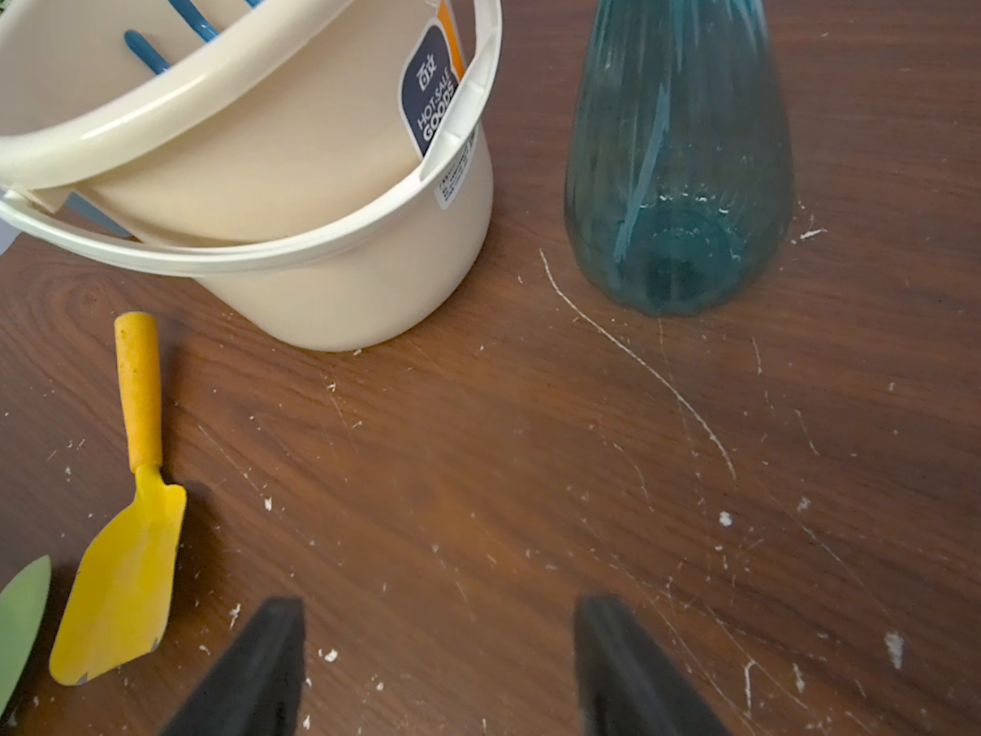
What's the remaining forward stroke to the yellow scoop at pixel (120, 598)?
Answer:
about 0.130 metres
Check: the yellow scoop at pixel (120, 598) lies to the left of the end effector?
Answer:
yes
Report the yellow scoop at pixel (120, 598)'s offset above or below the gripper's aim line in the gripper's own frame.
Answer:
down: 0.164 metres
